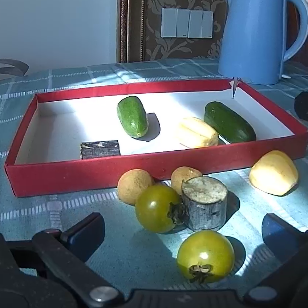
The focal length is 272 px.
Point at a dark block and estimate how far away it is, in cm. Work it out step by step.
Position in the image: (100, 149)
Edges: (79, 151), (119, 147)
Span in the image = √((119 − 79)² + (151 − 147)²) = 40 px
True span ≈ 3.4 cm
Distance from the camera = focal length × true span ÷ span in the image = 272 × 3.4 ÷ 40 = 23.1 cm
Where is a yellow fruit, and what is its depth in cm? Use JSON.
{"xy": [272, 172], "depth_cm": 23.2}
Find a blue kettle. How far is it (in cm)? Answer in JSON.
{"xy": [252, 32], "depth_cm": 53.4}
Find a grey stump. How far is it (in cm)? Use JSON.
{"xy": [203, 198], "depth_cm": 18.4}
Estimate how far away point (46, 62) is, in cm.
66.0
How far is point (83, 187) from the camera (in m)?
0.218
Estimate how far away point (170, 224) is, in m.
0.180
